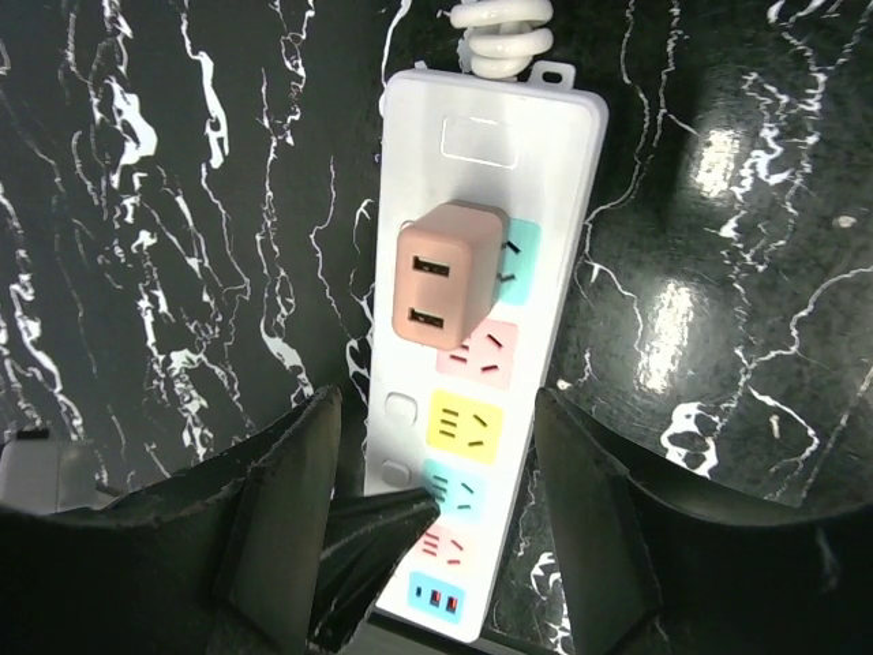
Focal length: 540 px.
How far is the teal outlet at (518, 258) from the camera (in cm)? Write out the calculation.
True size ≈ 3.3 cm
Endpoints: (510, 304), (526, 221)
Size in pixels = √((526 − 510)² + (304 − 221)²) = 85 px
Distance = focal length × true size ÷ size in pixels = 540 × 3.3 ÷ 85 = 21.0 cm
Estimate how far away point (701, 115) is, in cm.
18.9
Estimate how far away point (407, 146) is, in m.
0.20
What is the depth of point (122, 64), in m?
0.26
